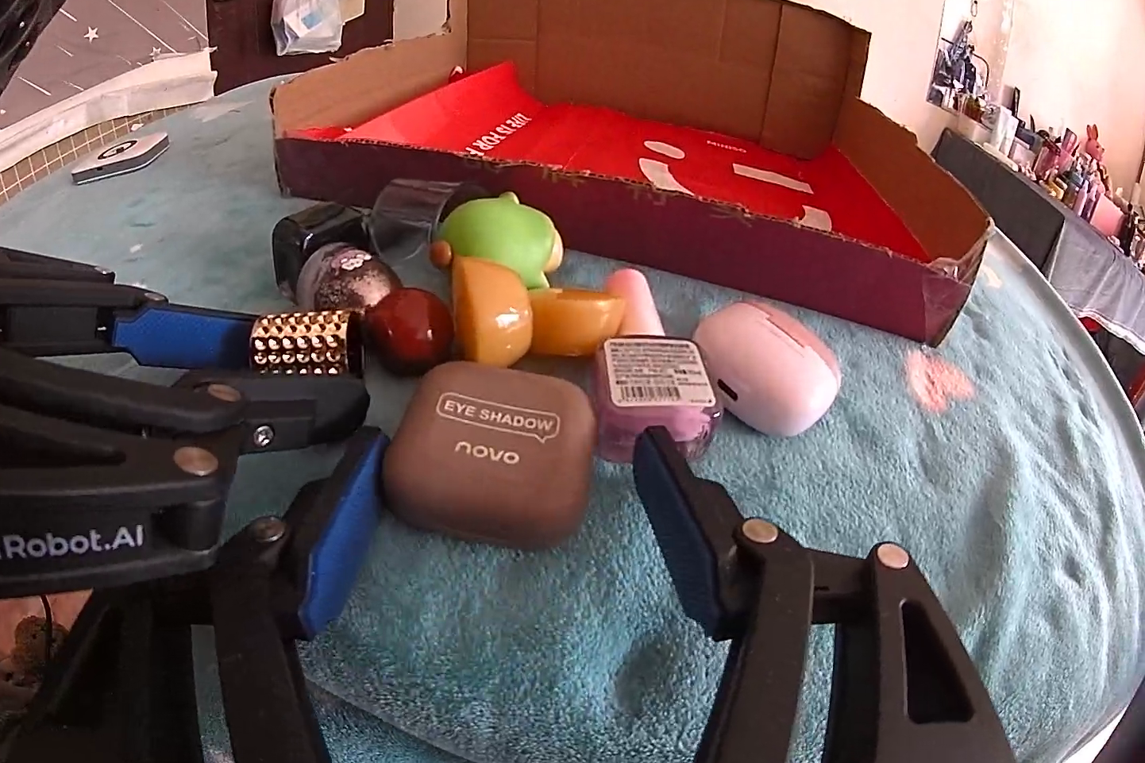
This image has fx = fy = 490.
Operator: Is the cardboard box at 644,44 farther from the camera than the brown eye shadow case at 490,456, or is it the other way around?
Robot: cardboard box
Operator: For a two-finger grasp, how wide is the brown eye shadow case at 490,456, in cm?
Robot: 4.6
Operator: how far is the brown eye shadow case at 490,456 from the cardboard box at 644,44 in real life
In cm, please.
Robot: 38.2
